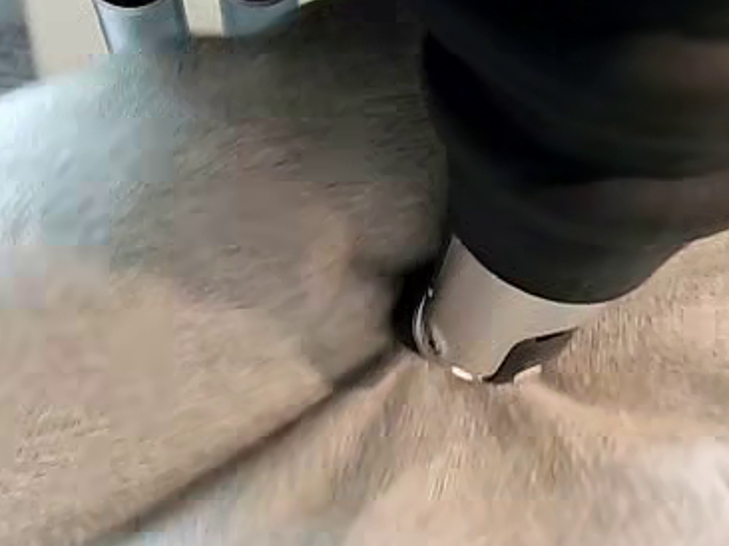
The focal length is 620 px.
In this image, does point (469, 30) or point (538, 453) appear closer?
point (469, 30)

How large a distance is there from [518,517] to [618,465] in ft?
0.058

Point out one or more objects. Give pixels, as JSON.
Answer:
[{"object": "fabric", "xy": [160, 433]}]

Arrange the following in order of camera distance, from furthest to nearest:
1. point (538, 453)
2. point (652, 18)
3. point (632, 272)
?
point (538, 453) → point (632, 272) → point (652, 18)

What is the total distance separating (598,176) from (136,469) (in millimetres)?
69

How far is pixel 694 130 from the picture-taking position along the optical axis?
53 millimetres

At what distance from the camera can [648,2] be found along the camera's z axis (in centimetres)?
4.7

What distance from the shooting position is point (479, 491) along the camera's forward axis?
95 millimetres

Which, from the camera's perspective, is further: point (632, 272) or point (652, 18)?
point (632, 272)

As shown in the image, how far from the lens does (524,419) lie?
0.328 ft

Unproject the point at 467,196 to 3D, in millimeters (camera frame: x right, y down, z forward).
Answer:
(12, -9, 74)

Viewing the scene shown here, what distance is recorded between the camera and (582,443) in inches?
3.95

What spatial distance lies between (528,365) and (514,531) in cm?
2.4

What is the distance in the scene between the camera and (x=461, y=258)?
7.8cm

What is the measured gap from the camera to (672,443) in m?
0.104

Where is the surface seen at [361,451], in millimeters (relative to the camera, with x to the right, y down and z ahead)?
(-1, 26, 93)

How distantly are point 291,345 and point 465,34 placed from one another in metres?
0.049

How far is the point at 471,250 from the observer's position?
7.7cm
